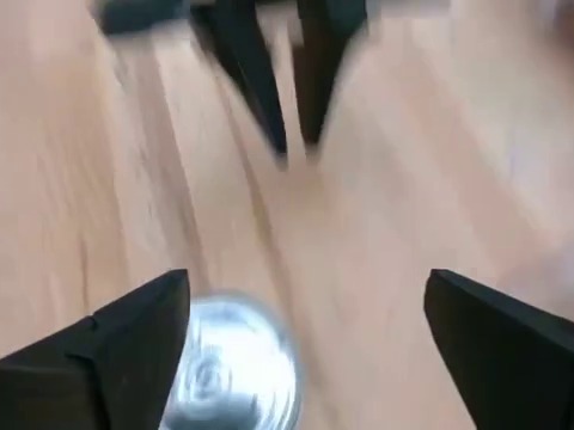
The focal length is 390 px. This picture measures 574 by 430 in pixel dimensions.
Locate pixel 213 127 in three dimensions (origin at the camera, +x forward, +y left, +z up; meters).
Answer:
(0.294, 0.057, 0.067)

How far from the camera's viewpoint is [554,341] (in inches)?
2.59

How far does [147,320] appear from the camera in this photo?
0.076m

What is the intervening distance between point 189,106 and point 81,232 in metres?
0.126

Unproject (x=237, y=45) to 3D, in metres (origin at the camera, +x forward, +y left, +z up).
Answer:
(0.185, 0.024, 0.082)

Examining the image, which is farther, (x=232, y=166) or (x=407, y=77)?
(x=407, y=77)

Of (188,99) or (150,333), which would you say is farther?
(188,99)

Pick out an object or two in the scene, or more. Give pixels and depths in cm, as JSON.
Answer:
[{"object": "can", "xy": [231, 366], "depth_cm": 18.4}]

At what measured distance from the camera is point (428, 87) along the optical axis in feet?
1.146

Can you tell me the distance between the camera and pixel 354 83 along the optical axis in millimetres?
339

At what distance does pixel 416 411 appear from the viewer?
0.728ft

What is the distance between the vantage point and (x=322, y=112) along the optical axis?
0.743ft

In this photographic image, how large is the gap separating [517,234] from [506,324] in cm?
24.9

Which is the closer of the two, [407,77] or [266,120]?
[266,120]

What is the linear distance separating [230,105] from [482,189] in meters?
0.207

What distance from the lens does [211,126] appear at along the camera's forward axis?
0.966 ft

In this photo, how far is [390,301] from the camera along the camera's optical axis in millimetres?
251

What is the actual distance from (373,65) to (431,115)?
0.230 feet
